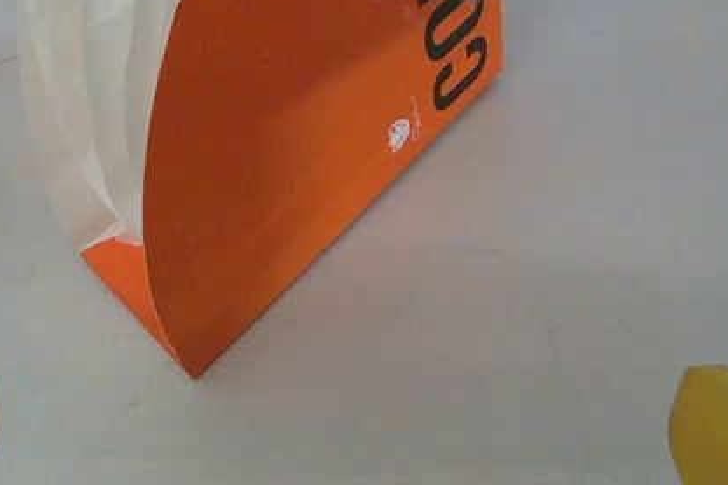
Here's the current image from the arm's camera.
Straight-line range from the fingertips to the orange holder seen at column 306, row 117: 8 centimeters.
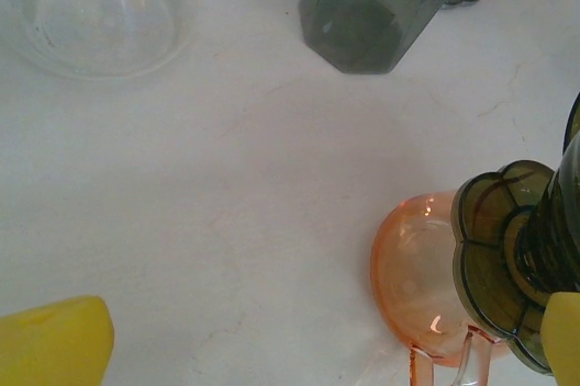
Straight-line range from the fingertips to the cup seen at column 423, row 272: 16 centimeters.
